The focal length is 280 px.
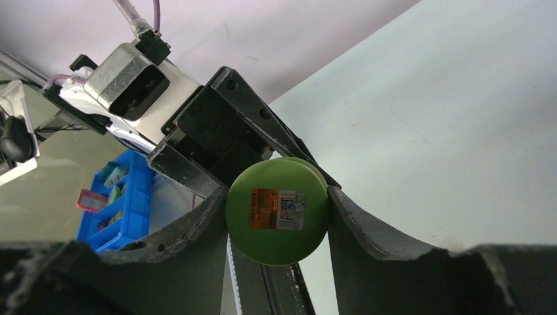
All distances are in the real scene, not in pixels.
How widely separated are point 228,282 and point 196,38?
564 millimetres

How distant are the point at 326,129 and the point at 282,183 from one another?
20.98 inches

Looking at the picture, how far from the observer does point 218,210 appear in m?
0.10

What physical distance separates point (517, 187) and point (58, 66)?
36.49 inches

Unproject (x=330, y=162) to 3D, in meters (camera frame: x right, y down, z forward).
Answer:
(0.103, 0.008, 0.592)

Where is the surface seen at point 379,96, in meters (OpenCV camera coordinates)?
(0.217, -0.137, 0.617)

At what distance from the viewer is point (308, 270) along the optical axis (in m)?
0.49

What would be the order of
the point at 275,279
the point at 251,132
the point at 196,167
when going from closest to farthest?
the point at 196,167, the point at 251,132, the point at 275,279

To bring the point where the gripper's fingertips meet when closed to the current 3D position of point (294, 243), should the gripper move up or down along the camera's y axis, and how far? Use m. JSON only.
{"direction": "down", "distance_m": 0.021}

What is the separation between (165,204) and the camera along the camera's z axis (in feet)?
2.65

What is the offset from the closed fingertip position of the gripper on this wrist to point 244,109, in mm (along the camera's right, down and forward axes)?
(-27, -54, 64)

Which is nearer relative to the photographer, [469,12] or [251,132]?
[251,132]

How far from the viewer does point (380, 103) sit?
60.6cm

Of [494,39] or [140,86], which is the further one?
[494,39]

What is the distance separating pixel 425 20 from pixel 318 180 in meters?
0.72

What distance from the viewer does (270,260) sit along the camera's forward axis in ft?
0.41

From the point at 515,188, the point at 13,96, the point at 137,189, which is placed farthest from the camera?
the point at 137,189

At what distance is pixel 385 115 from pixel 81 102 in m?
0.54

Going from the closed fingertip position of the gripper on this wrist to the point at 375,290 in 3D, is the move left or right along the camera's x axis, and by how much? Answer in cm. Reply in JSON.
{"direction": "right", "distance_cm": 2.3}

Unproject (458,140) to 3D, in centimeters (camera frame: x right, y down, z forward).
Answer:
(30.3, -3.1, 47.8)

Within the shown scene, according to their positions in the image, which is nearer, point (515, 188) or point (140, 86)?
point (140, 86)

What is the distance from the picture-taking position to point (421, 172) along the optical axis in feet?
1.58

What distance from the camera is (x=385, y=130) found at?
563 mm

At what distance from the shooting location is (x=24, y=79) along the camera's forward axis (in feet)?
2.04

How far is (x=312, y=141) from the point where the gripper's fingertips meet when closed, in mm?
508

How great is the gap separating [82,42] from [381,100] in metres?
0.68

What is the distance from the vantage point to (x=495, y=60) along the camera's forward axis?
52.2 cm
